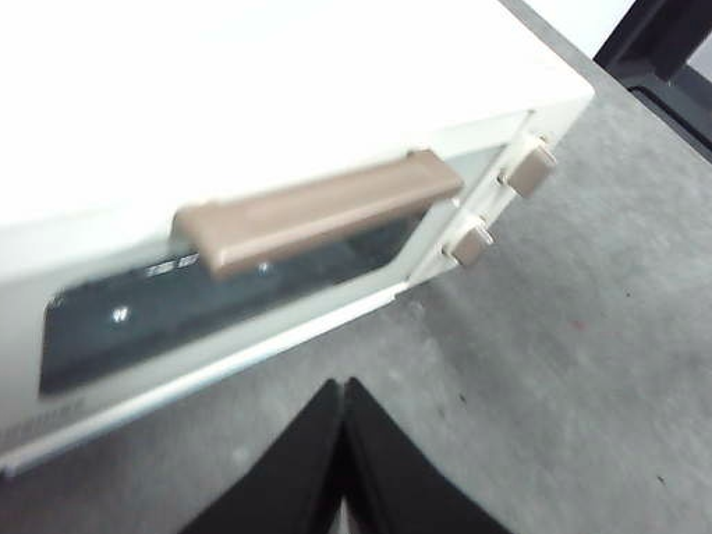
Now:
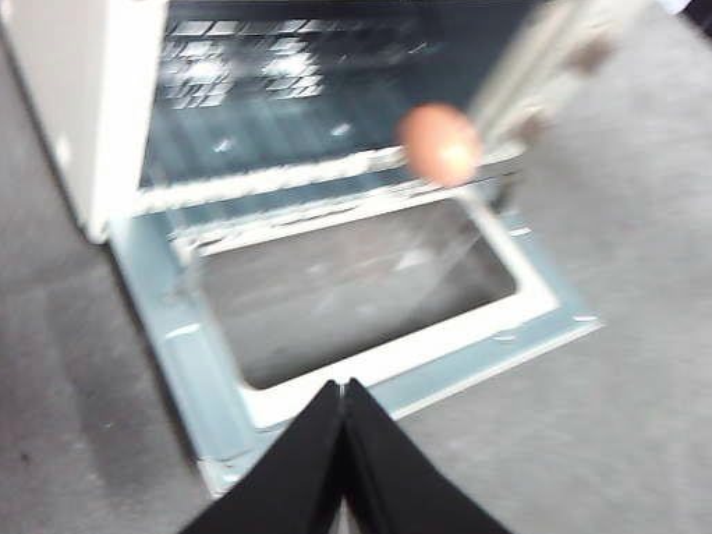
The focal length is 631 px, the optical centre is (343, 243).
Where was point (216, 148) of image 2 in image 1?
[112, 316]
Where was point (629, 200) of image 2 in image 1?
[579, 289]
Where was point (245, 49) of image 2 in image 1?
hidden
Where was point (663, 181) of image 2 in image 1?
[611, 261]
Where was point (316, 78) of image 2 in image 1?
hidden
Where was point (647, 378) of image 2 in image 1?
[625, 510]
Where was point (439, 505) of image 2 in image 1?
on the gripper
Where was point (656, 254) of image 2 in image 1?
[616, 349]
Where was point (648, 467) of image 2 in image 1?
out of view
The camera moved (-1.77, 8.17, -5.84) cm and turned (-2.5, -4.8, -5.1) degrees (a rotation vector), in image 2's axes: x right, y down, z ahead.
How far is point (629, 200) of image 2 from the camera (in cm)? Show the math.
In image 1: (579, 289)
Lens distortion: small
With the camera's turn undone = (579, 289) rotated by (2.5, 4.8, 5.1) degrees = (636, 286)
Disparity in y = 286 - 200 = 86 px
Pixels from centre = 286 - 243 = 43 px
Depth = (focal length * move down - pixels from centre * move ahead) / disparity = (631 * 8.17 - 43 * (-5.84)) / 86 = (5155.27 - (-251.12)) / 86 = 5406.39 / 86 = 62.9 cm
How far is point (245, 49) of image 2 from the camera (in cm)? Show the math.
In image 1: hidden, so can't triangulate
Estimated depth: about 47.9 cm
